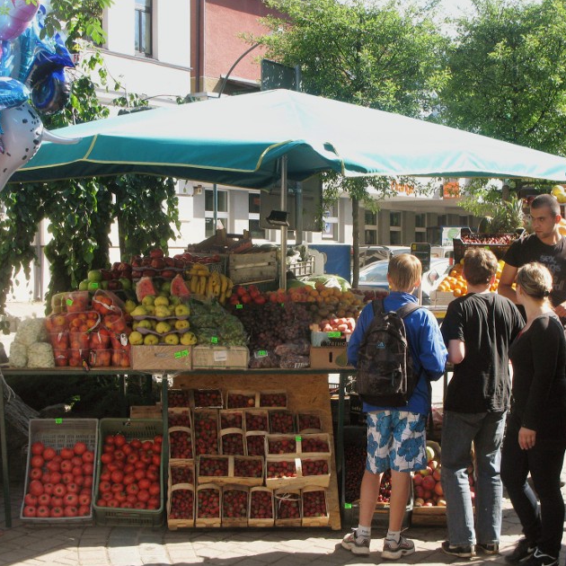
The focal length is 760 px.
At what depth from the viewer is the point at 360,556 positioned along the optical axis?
4718mm

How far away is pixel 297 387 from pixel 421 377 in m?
1.56

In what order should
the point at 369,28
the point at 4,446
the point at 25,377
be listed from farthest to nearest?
the point at 369,28 > the point at 25,377 > the point at 4,446

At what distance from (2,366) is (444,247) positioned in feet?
61.1

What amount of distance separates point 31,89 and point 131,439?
8.79 feet

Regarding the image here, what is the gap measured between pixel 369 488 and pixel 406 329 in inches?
40.0

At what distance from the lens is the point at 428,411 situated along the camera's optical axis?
4.56 m

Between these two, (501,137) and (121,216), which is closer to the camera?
(121,216)

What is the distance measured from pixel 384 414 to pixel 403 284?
0.78 meters

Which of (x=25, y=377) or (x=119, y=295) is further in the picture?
(x=25, y=377)

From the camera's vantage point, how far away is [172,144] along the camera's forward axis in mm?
4735

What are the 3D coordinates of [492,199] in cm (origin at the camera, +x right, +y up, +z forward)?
(497, 197, 1807)

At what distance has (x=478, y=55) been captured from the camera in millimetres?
17432

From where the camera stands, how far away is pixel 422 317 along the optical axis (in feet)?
14.7

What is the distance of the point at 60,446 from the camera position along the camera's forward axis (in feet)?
18.6

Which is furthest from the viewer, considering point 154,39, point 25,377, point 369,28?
point 154,39

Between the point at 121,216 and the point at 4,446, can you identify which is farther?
the point at 121,216

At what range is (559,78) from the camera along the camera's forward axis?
15.9 metres

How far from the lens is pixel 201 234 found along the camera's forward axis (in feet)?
75.3

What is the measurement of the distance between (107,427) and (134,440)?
0.24 m

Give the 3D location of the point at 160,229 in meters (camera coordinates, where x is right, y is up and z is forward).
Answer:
(-1.39, 0.61, 8.66)

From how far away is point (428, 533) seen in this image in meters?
5.16

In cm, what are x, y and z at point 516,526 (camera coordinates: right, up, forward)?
(161, -168, 529)
